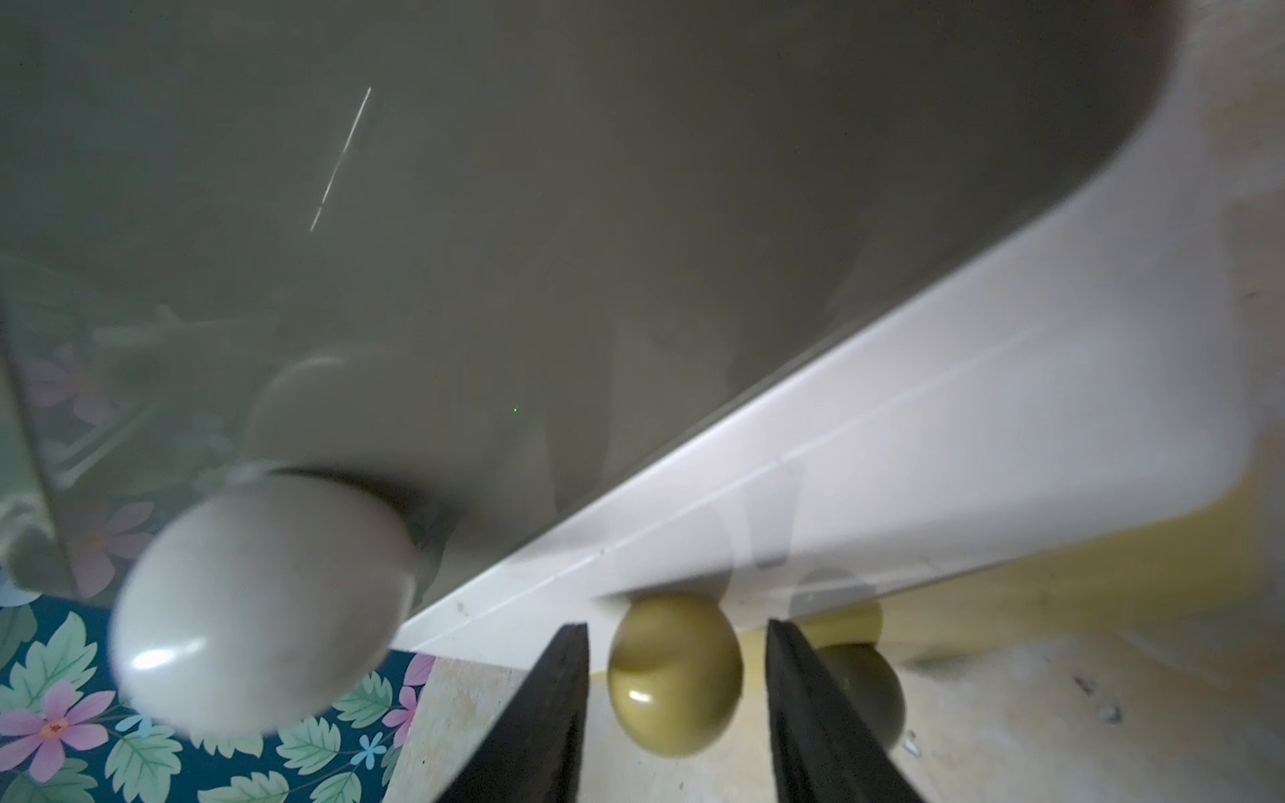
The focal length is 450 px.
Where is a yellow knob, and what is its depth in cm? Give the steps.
Pixel: (675, 670)
Opposite edges: (607, 675), (742, 675)
Span in pixels = 742 - 607 = 135 px
Physical span ≈ 2.6 cm
Depth = focal length × physical span / span in pixels = 450 × 2.6 / 135 = 8.7 cm
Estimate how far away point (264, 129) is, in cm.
3.1
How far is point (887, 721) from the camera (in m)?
0.12
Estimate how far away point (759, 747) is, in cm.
18.2
